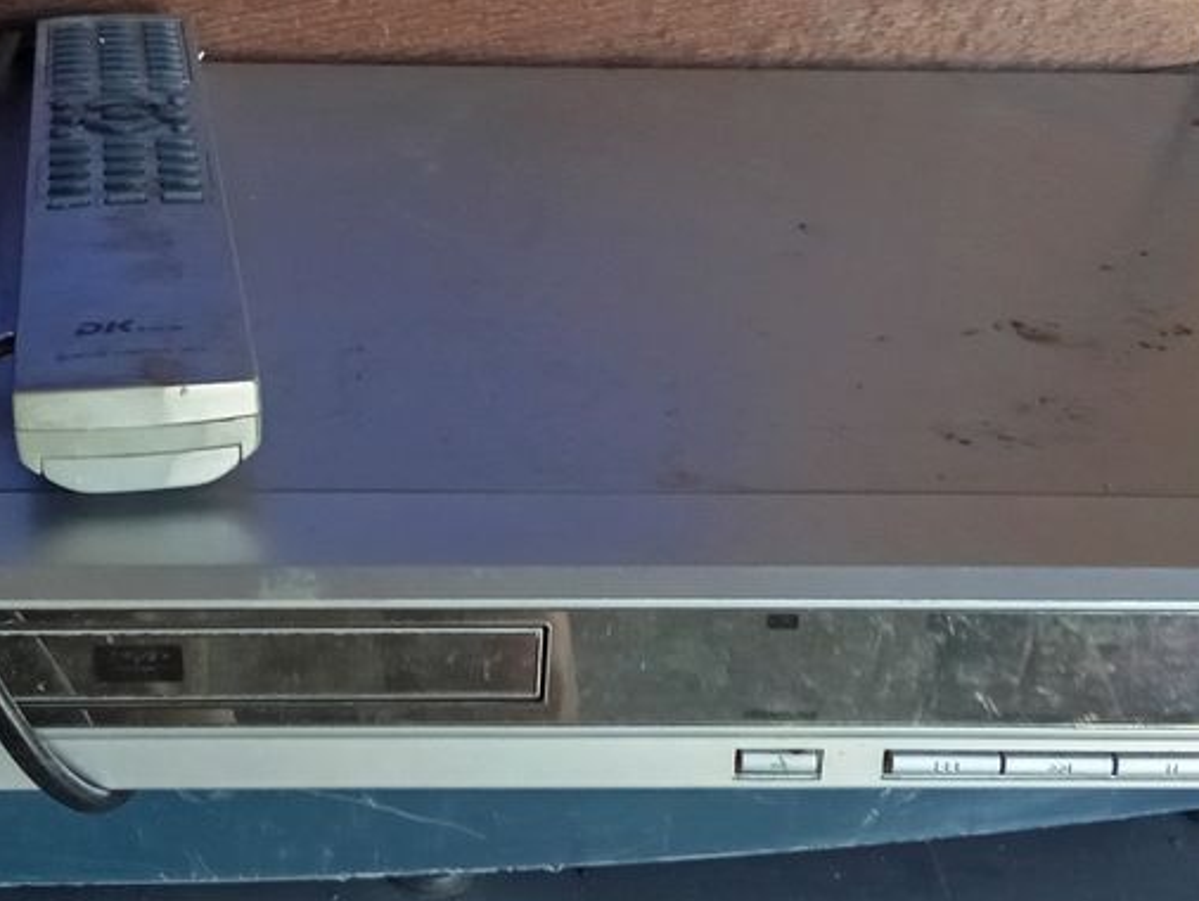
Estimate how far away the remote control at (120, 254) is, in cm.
40.3
